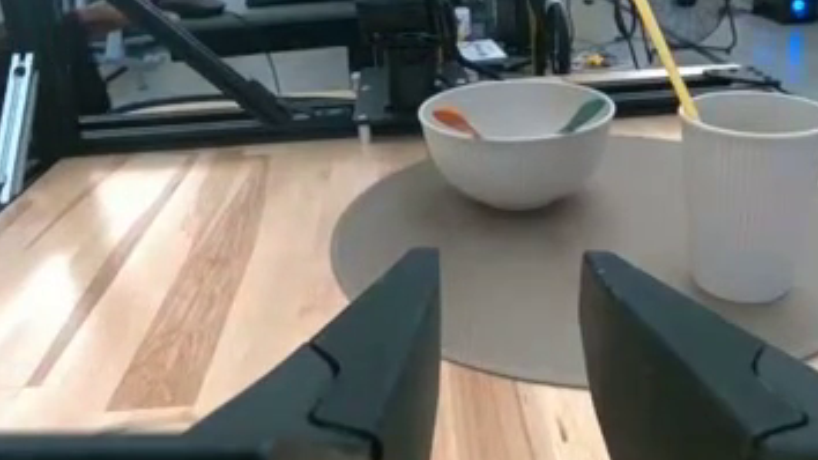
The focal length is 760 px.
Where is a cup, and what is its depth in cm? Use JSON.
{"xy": [754, 146], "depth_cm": 39.5}
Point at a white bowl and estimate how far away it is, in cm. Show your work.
Position in the image: (523, 167)
Endpoints: (428, 144), (604, 144)
Apparent size = 604 - 428 = 176 px
Actual size ~ 12.7 cm
Distance = focal length * actual size / apparent size = 760 * 12.7 / 176 = 54.8 cm
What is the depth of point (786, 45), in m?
4.888
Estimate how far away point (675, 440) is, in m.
0.074
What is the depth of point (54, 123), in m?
0.735
